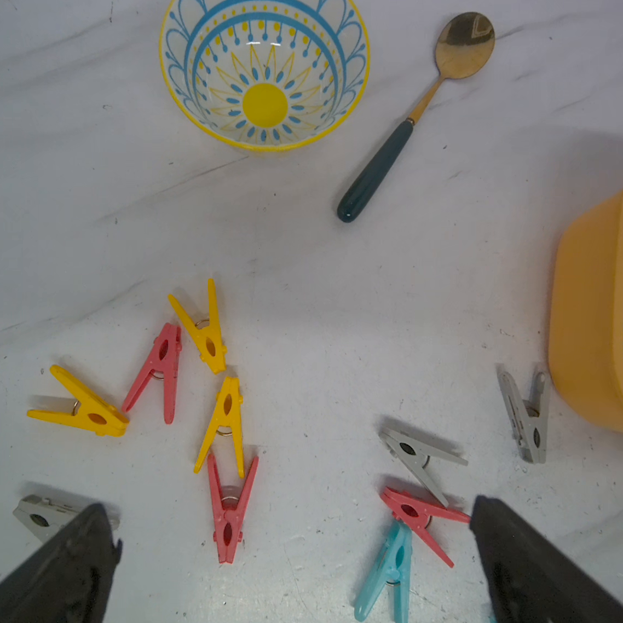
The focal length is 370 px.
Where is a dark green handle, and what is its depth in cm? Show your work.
Pixel: (362, 188)
Endpoints: (341, 220), (410, 120)
Size in pixels = √((410 - 341)² + (220 - 120)²) = 121 px
True size ≈ 8.6 cm
Depth = focal length × true size / size in pixels = 370 × 8.6 / 121 = 26.3 cm
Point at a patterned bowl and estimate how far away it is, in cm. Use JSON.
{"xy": [264, 41], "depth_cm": 25.1}
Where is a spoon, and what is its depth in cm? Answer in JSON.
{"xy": [461, 53], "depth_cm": 27.0}
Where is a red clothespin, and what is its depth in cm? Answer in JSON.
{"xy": [414, 512], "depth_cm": 22.7}
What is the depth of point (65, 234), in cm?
23.8
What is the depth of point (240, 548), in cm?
22.1
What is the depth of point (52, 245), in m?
0.24
